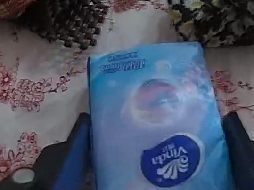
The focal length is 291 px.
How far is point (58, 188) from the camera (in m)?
0.073
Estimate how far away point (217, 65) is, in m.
0.147
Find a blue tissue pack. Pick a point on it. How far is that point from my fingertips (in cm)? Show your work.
Where the fingertips would meet: pixel (161, 131), depth ≈ 12.9 cm
Blue tissue pack: pixel (156, 120), depth ≈ 10.5 cm
Ahead = object depth − fingertip depth = 10.5 − 12.9 = -2.4 cm
Right of the fingertips ≈ -0.2 cm
Down from the fingertips ≈ -1.1 cm
Straight-line distance = √(ahead² + right² + down²) = √((-2.4)² + (-0.2)² + (-1.1)²) = 2.6 cm
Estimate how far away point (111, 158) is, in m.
0.098
